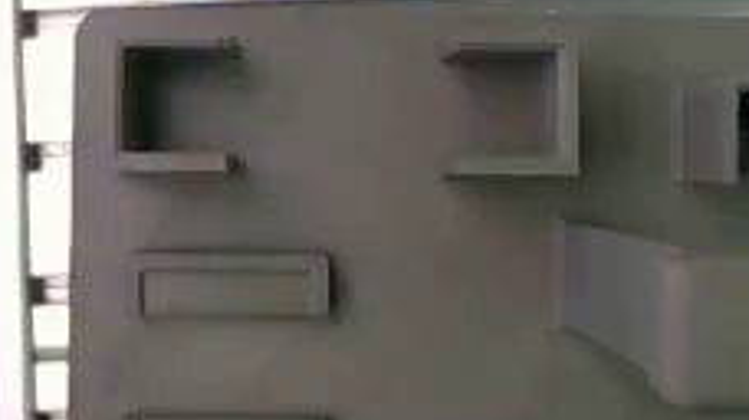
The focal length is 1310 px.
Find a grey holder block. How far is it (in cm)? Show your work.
Pixel: (711, 326)
Edges: (670, 402), (691, 253)
Apparent size = √((691 - 670)² + (402 - 253)²) = 150 px
True size ≈ 2.9 cm
Distance from the camera = focal length × true size / apparent size = 1310 × 2.9 / 150 = 25.3 cm
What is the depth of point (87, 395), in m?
0.380
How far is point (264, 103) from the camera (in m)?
0.385
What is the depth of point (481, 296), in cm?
38.3
